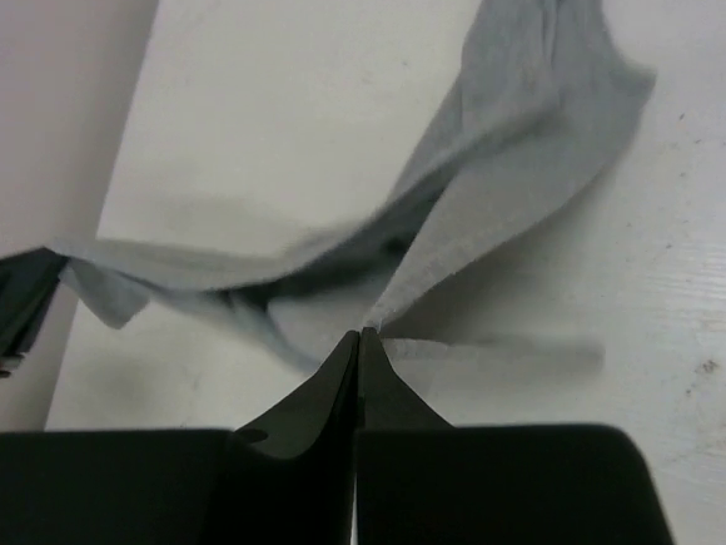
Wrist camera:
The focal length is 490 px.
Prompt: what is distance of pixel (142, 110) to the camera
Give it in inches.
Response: Pixel (142, 110) sits about 27.5 in away.

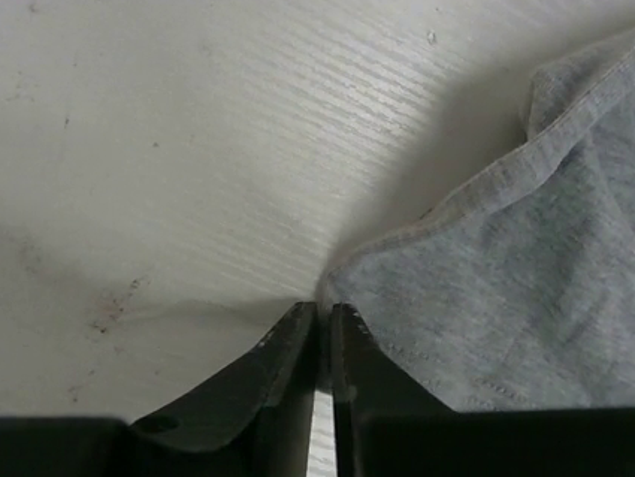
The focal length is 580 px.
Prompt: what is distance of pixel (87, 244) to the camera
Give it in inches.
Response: Pixel (87, 244) sits about 5.4 in away.

